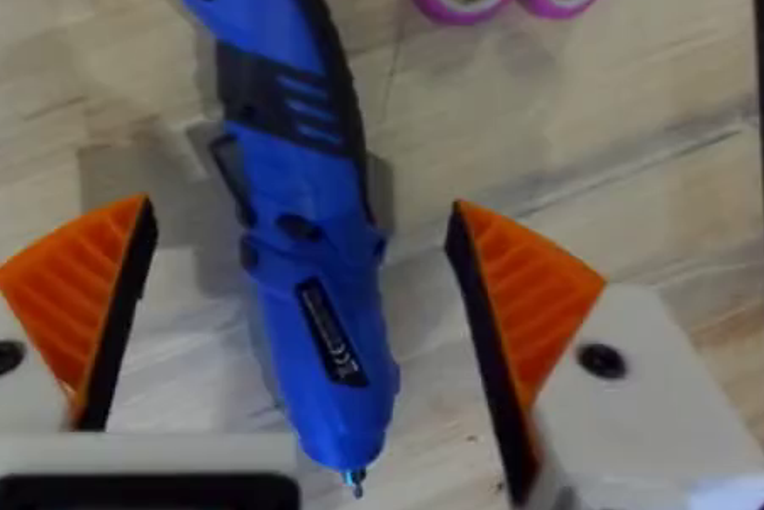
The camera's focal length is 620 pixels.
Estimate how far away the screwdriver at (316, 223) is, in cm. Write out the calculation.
Physical span ≈ 4.9 cm
Opposite edges: (242, 238), (373, 213)
Apparent span = √((373 - 242)² + (238 - 213)²) = 133 px
Depth = focal length · physical span / apparent span = 620 · 4.9 / 133 = 22.8 cm
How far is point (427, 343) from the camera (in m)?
0.29
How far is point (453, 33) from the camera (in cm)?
25.4
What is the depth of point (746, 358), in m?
0.33
